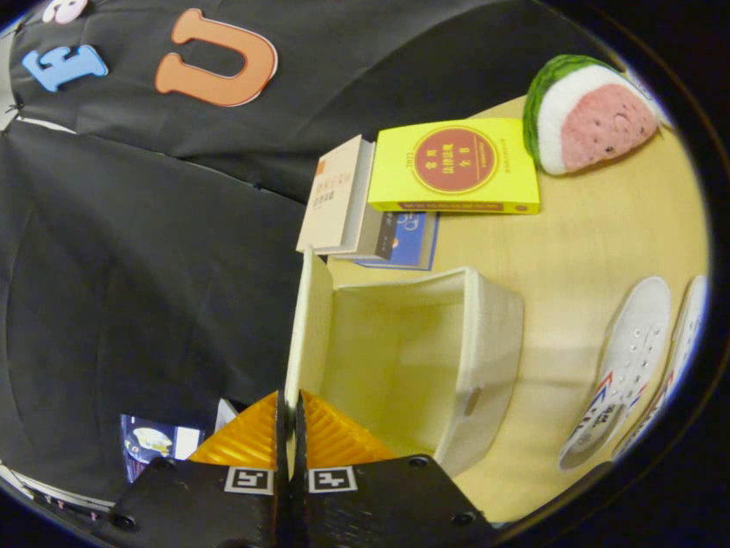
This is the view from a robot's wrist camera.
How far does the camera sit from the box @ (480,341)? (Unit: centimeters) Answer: About 21.8 centimeters
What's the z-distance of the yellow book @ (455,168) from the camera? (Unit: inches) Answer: About 15.0 inches
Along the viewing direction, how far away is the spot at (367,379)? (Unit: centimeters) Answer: About 37.1 centimeters
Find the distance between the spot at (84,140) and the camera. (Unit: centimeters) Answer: About 47.4 centimeters
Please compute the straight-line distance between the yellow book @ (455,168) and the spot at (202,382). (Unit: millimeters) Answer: About 1060 millimeters
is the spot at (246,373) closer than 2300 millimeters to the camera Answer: Yep
